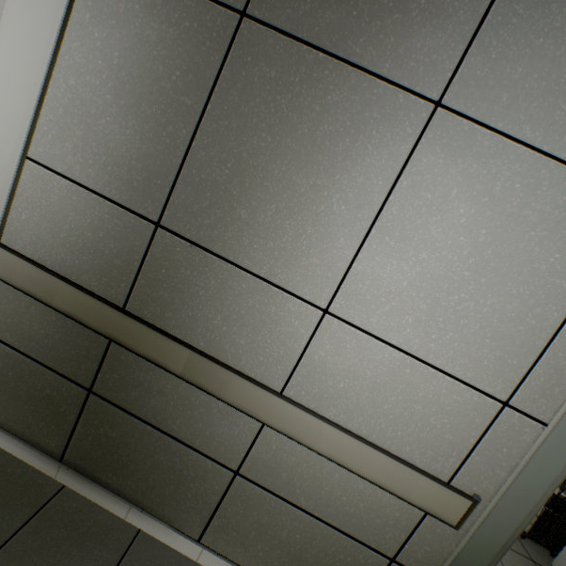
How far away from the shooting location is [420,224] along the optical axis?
4.34 feet

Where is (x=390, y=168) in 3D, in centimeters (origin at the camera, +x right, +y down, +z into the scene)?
(47, -50, 130)

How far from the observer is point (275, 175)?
1368 mm

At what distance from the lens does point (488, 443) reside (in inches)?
56.3

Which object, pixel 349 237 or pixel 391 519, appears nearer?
pixel 349 237

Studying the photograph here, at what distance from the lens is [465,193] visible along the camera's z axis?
1283 mm

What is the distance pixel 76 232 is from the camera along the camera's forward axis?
1530 mm

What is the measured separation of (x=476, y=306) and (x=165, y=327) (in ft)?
4.87

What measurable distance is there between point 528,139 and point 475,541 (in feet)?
6.05

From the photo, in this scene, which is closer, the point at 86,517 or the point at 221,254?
the point at 221,254

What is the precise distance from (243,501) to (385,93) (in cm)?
211

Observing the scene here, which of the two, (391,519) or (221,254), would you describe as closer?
(221,254)

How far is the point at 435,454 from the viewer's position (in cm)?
147

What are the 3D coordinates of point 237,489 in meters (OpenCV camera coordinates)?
(-0.25, 1.10, 1.63)

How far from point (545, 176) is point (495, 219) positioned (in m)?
0.25

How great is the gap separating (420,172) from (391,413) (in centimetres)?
112

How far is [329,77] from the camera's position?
1.28m

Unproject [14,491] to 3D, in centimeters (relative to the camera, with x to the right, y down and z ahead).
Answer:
(-143, 110, 161)

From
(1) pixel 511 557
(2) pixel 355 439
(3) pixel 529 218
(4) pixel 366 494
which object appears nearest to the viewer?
(3) pixel 529 218

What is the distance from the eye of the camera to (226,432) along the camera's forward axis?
159 cm

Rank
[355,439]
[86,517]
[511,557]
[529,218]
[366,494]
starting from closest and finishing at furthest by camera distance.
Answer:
[529,218] → [355,439] → [366,494] → [86,517] → [511,557]

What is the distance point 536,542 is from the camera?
11.1 ft

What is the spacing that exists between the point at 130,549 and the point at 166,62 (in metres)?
2.45
